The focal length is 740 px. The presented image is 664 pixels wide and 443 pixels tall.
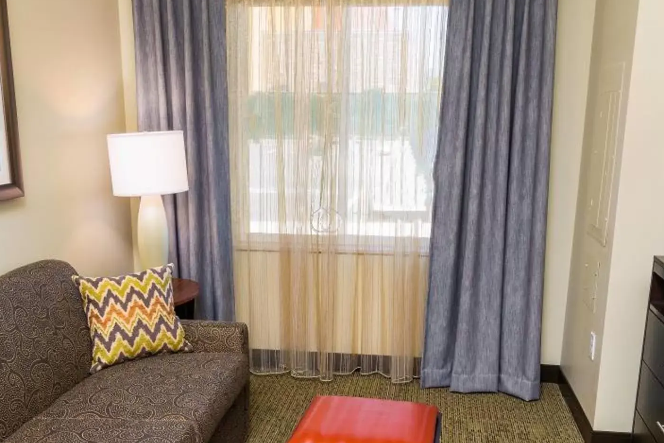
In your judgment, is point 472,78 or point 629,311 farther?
point 472,78

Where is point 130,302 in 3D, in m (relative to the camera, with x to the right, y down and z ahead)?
(-0.82, 0.33, 2.99)

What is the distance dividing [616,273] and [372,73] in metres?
1.53

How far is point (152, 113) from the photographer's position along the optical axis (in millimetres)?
3949

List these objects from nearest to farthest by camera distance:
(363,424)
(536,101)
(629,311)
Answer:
1. (363,424)
2. (629,311)
3. (536,101)

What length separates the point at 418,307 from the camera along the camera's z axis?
3949 mm

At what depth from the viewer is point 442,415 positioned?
3585mm

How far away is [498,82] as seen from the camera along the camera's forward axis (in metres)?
3.68

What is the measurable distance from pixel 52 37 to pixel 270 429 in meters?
1.99

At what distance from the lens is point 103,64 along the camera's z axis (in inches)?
151

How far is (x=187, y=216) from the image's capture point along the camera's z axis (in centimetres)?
397

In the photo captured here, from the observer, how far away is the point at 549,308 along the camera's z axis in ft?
12.9

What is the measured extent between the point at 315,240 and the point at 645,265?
1645mm

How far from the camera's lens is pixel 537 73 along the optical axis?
3631 mm

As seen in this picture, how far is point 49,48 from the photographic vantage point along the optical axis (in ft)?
10.8

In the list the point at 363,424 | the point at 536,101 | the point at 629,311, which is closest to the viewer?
the point at 363,424

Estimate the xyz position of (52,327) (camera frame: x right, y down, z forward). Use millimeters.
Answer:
(-1045, 398, 2721)

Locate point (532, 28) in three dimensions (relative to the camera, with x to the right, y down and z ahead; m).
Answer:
(0.93, -0.88, 3.62)

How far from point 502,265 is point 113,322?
1.94m

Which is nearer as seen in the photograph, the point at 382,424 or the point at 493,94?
the point at 382,424

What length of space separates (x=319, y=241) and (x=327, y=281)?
22cm

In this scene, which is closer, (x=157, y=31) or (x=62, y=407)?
(x=62, y=407)

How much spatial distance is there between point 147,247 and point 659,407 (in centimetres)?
233
